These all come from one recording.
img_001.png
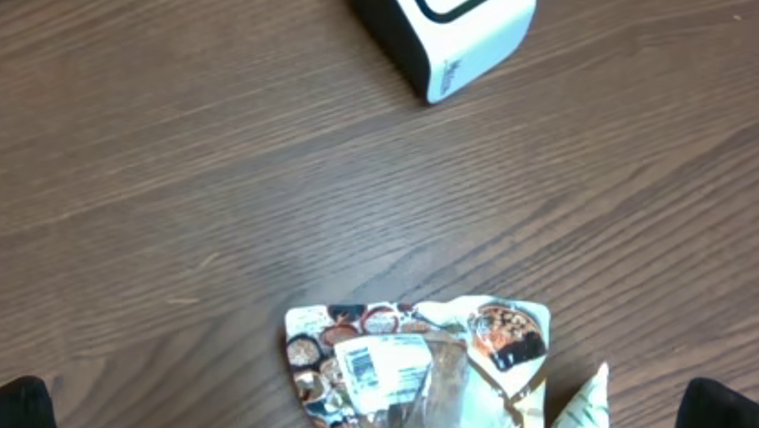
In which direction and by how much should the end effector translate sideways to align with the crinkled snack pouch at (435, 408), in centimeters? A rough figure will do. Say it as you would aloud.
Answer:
four centimetres to the right
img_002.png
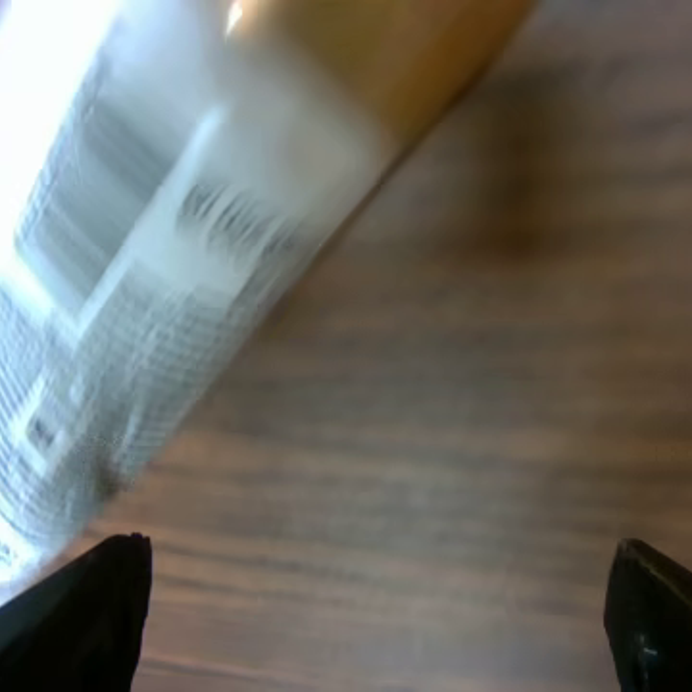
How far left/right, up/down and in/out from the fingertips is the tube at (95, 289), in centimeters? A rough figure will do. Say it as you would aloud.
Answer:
three centimetres to the left, five centimetres up, zero centimetres back
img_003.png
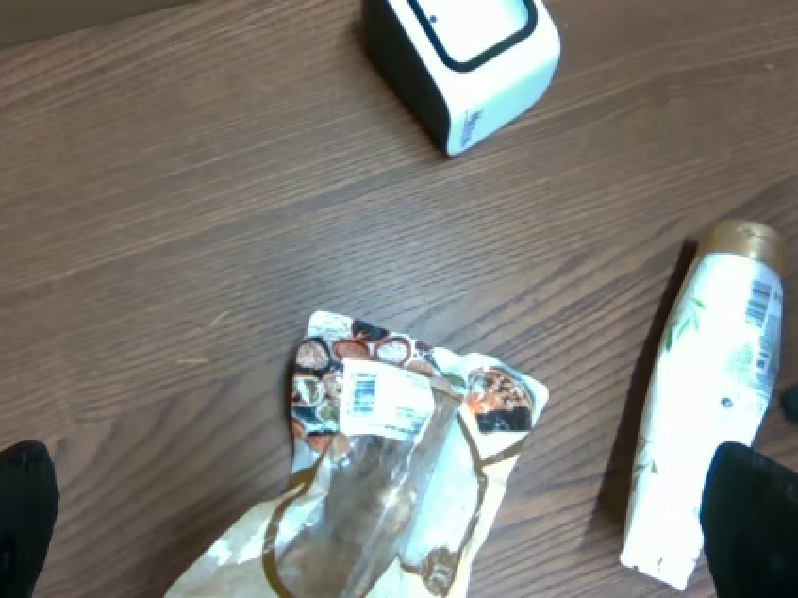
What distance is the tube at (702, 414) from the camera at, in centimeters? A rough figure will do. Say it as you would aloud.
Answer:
thirty-three centimetres
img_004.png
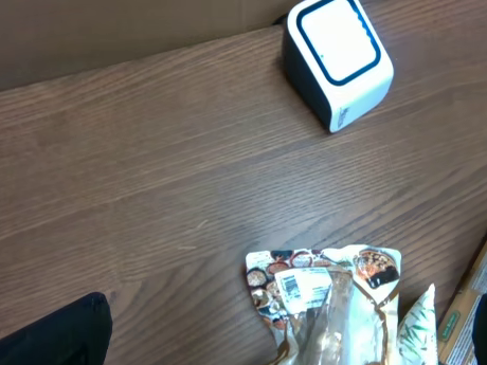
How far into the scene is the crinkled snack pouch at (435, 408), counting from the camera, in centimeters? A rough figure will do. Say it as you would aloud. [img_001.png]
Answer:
thirty-one centimetres
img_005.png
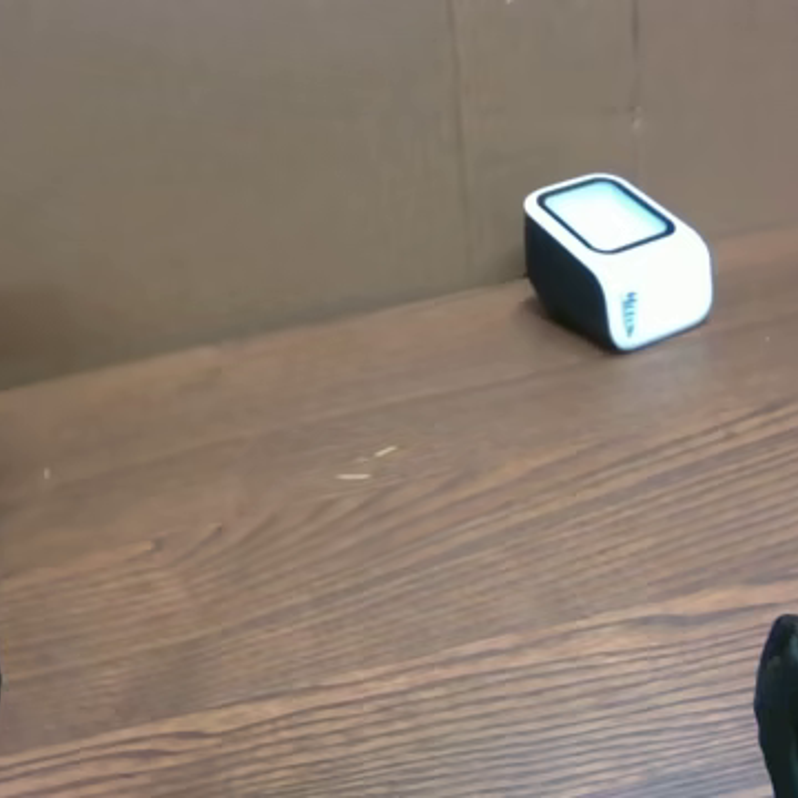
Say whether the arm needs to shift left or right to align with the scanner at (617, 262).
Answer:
right
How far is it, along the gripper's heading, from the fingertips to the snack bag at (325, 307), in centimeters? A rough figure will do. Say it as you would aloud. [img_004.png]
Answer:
sixteen centimetres
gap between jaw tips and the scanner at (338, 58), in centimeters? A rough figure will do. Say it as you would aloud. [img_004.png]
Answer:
thirty-one centimetres
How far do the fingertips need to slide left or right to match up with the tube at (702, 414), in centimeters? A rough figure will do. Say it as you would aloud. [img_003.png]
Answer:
eighteen centimetres to the right
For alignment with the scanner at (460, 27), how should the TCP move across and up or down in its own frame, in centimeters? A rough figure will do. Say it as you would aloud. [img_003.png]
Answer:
five centimetres to the right, four centimetres up
